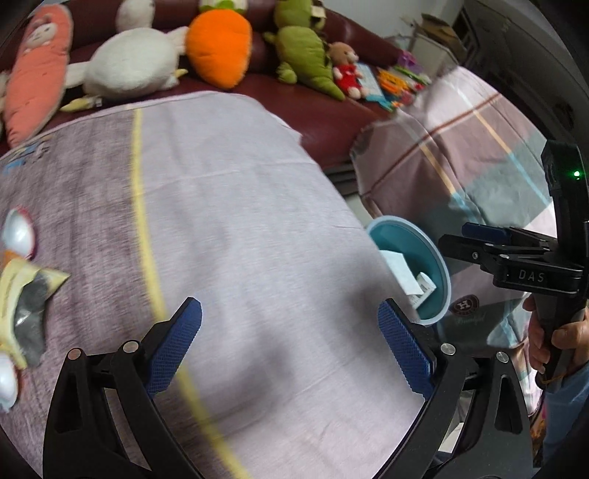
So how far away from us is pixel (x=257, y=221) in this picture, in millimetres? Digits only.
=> 242
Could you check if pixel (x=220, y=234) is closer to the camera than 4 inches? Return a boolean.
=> false
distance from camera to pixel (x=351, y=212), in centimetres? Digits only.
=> 30.3
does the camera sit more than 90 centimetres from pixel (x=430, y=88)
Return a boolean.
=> false
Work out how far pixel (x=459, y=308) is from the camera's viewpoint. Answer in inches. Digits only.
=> 15.9
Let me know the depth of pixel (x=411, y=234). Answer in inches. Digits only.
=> 17.8
